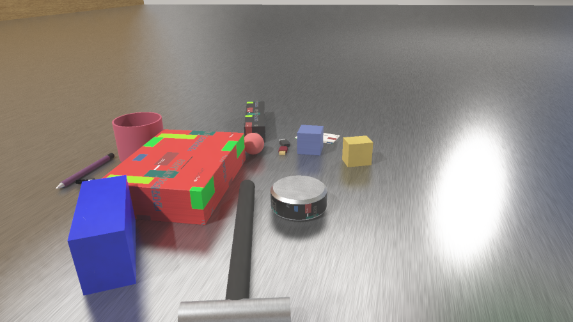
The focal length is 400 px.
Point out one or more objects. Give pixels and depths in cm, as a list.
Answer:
- block [357,151]: 73.2 cm
- ball [253,143]: 77.6 cm
- box [181,174]: 59.9 cm

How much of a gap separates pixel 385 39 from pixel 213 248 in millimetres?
1920

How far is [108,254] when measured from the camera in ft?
1.449

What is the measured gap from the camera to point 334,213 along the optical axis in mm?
599

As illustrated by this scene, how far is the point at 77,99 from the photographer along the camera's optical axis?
1189 millimetres

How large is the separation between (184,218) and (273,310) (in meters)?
0.233

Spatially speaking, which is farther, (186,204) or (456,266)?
(186,204)

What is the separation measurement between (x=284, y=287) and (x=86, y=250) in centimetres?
22.0

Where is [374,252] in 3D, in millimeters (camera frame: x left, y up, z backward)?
(-112, -117, -513)

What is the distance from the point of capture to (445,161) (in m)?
0.757

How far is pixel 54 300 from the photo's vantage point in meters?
0.445

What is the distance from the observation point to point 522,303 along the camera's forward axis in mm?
432

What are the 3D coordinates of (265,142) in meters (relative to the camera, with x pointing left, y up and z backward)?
(0.046, 0.040, -0.859)

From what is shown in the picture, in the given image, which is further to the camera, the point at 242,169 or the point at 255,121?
the point at 255,121

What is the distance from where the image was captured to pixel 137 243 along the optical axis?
1.770ft

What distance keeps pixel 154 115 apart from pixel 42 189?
0.240 meters

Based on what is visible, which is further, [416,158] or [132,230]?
[416,158]

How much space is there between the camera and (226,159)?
25.92 inches
